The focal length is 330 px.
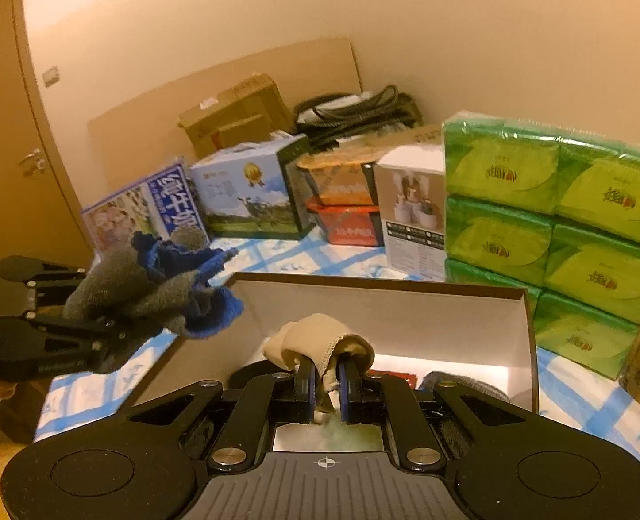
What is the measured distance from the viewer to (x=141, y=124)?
1242 millimetres

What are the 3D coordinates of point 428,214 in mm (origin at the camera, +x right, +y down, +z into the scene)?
(146, -63, 429)

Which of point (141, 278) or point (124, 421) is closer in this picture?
point (124, 421)

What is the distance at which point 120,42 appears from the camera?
3.506ft

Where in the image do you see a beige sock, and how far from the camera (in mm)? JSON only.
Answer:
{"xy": [317, 338], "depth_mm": 130}

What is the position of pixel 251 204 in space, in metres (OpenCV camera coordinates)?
(-0.152, -0.124, 0.714)

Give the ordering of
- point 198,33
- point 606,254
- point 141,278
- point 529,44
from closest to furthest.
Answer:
point 141,278
point 606,254
point 529,44
point 198,33

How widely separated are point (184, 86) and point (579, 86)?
1.47 metres

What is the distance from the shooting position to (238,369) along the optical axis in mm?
410

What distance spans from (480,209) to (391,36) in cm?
121.7

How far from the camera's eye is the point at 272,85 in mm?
1212

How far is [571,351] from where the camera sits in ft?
0.95

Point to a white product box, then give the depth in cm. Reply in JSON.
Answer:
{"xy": [410, 206], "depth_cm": 44.5}

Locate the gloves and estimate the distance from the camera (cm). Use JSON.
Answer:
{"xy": [149, 294], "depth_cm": 21.4}

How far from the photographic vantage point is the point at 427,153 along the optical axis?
44.3 centimetres

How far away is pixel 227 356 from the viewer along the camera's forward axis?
0.40 metres

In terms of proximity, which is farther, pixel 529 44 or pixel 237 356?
pixel 529 44

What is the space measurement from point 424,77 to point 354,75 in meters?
0.52

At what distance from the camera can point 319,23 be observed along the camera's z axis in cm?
135.0

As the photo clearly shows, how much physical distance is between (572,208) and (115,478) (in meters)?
0.36
